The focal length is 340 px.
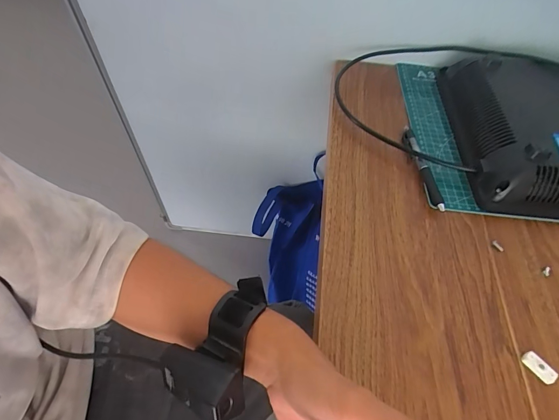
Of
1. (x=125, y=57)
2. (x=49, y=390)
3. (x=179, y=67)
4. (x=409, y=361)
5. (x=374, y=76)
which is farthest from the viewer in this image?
(x=125, y=57)

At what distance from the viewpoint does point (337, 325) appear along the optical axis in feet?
1.012

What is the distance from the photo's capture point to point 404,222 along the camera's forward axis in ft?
1.244

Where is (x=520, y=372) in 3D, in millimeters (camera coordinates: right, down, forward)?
(205, 139, 299)

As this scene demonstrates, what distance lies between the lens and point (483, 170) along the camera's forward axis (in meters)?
0.406

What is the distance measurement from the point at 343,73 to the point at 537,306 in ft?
1.235

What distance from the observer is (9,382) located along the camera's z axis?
0.287 metres

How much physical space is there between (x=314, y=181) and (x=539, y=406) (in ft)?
2.134

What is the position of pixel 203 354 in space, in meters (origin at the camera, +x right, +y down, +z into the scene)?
(-0.057, 0.108, 0.256)

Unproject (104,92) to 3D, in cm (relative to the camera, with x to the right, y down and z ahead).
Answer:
(-38.0, -25.5, 73.0)

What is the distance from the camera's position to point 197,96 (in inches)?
29.56

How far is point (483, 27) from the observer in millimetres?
645

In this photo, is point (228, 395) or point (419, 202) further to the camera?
point (419, 202)

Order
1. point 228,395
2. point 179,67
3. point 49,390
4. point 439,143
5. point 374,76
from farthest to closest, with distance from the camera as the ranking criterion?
point 179,67 > point 374,76 > point 439,143 > point 49,390 > point 228,395

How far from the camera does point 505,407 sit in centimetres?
28.2

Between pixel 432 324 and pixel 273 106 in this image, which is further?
pixel 273 106

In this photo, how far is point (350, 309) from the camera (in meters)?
0.319

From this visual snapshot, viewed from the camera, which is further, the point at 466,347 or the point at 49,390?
the point at 49,390

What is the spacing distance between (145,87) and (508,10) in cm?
74.4

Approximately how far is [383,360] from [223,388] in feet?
0.472

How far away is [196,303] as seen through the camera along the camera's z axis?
280mm

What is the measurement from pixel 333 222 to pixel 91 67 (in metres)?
0.630

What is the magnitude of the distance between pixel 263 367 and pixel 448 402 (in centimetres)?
15.5
